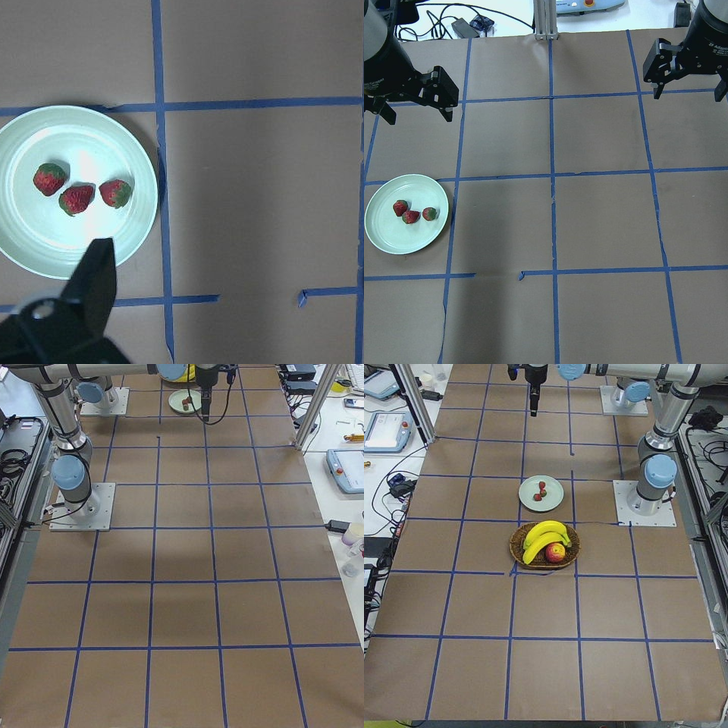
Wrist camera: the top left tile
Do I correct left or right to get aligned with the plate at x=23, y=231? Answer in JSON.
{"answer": "left"}
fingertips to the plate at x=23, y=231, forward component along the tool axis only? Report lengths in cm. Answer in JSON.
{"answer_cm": 29.2}
